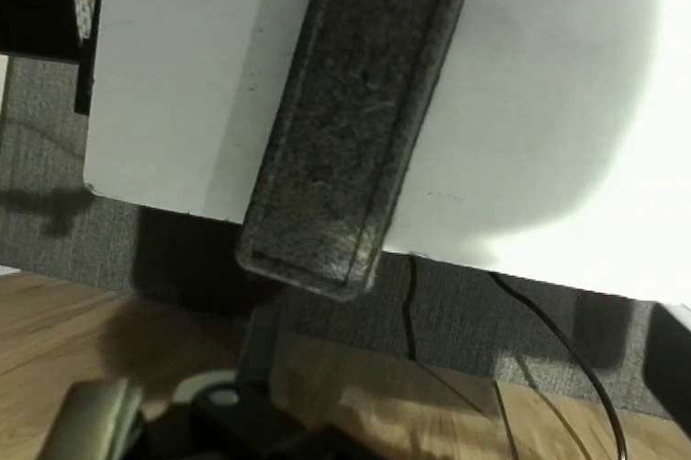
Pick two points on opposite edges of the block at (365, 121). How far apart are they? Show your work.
Real size ≈ 5.4 cm
Edges: (281, 97), (418, 137)
Size in the image = √((418 - 281)² + (137 - 97)²) = 143 px
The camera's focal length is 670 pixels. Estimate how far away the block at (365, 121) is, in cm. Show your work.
Distance from the camera = focal length × real size / size in the image = 670 × 5.4 / 143 = 25.3 cm
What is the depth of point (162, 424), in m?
0.113
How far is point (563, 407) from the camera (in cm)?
110.9
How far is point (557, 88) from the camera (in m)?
0.259
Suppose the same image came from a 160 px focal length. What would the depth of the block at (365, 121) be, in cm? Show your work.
Distance from the camera = focal length × real size / size in the image = 160 × 5.4 / 143 = 6.0 cm
